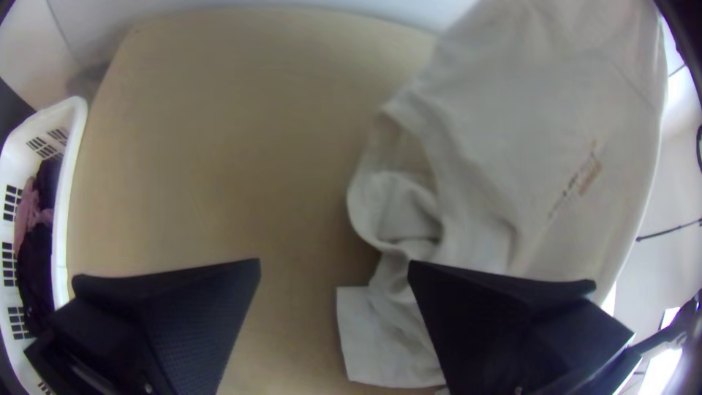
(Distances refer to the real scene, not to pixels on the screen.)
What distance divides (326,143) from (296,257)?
0.116m

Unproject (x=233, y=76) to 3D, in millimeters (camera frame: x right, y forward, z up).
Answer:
(-115, 248, 145)

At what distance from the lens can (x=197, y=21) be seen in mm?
258

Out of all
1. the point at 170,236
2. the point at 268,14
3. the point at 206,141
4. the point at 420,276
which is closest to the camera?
the point at 420,276

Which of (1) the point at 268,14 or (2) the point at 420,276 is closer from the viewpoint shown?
(2) the point at 420,276

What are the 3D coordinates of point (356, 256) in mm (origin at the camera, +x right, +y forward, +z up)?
(22, 232, -51)

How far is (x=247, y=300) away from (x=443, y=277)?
7.6 centimetres

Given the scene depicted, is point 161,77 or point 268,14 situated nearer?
point 161,77

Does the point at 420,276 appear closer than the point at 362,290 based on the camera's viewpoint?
Yes

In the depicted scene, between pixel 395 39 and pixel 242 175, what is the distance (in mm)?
291

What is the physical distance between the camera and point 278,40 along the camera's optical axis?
271mm

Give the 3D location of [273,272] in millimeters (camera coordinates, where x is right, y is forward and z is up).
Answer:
(-53, 215, -63)

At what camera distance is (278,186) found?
0.232 meters

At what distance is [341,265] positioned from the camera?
0.746 ft

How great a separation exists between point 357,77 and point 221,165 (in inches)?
7.36

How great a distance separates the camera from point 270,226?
0.732ft

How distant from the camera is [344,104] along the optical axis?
265mm

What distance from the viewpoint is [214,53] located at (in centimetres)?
25.1

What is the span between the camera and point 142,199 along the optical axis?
20.2 cm

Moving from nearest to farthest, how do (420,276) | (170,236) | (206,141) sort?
(420,276) → (170,236) → (206,141)

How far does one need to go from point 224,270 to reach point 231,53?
287mm

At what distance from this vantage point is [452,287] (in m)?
0.074

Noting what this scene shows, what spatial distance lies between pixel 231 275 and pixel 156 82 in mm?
293
